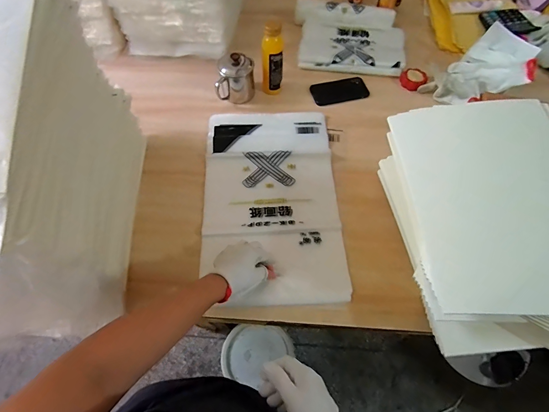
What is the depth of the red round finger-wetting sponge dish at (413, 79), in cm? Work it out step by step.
Opposite edges: (399, 79), (428, 79)
Real size across the line of sight ≈ 7.9 cm
Size in pixels = 428 - 399 = 29 px
Focal length ≈ 310 px
Depth = focal length · real size / size in pixels = 310 · 7.9 / 29 = 84.4 cm
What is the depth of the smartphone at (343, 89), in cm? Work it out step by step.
Opposite edges: (311, 96), (366, 86)
Real size across the line of sight ≈ 15.0 cm
Size in pixels = √((366 - 311)² + (96 - 86)²) = 56 px
Depth = focal length · real size / size in pixels = 310 · 15.0 / 56 = 83.0 cm
